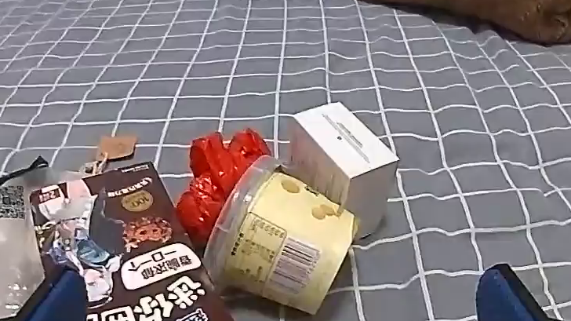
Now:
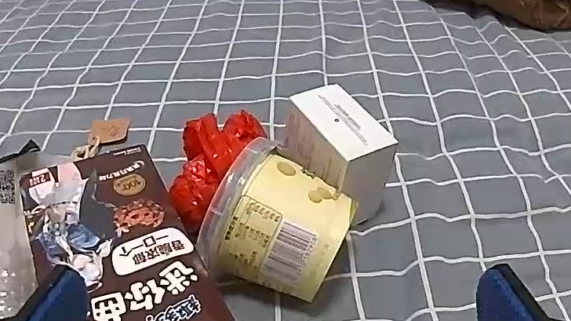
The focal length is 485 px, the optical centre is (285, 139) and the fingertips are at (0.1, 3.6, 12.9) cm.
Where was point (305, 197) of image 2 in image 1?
[308, 214]
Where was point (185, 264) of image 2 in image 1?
[193, 279]
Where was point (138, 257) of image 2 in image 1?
[147, 272]
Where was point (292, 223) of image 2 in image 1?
[296, 239]
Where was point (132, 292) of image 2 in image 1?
[141, 306]
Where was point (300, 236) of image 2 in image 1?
[304, 252]
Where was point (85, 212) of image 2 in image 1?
[94, 228]
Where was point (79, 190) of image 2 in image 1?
[88, 206]
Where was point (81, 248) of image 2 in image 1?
[91, 263]
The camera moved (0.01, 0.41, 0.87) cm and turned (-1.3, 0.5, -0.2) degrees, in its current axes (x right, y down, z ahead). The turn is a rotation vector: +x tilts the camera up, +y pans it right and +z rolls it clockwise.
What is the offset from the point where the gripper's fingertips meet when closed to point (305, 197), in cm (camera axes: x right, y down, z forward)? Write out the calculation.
Same point in image 1: (308, 214)
Lens distortion: small
Corrected for the turn = (308, 214) rotated by (1.3, -0.5, 0.2) degrees = (303, 203)
Parallax in y = 203 - 197 = 6 px, too small to triangulate
Estimated depth ≈ 25.9 cm
Right of the camera = (x - centre x) · depth / focal length = (305 - 285) · 25.9 / 485 = 1.1 cm
Down from the camera = (y - centre y) · depth / focal length = (197 - 139) · 25.9 / 485 = 3.1 cm
Offset = (right, down, depth) - fingertips = (1.1, 3.1, 25.9) - (0.1, 3.6, 12.9) = (1.0, -0.5, 13.0) cm
Would the fingertips close on that exact spot? no
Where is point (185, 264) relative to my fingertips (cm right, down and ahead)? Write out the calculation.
Same point in image 1: (193, 279)
Lens distortion: small
Corrected for the turn = (193, 279) rotated by (1.3, -0.5, 0.2) degrees = (189, 267)
Parallax in x = 189 - 185 = 4 px, too small to triangulate
Estimated depth ≈ 24.3 cm
Right of the camera ≈ -5.2 cm
Down from the camera ≈ 6.5 cm
Offset = (right, down, depth) - fingertips = (-5.2, 6.5, 24.3) - (0.1, 3.6, 12.9) = (-5.3, 2.9, 11.4) cm
Would the fingertips close on that exact spot? no
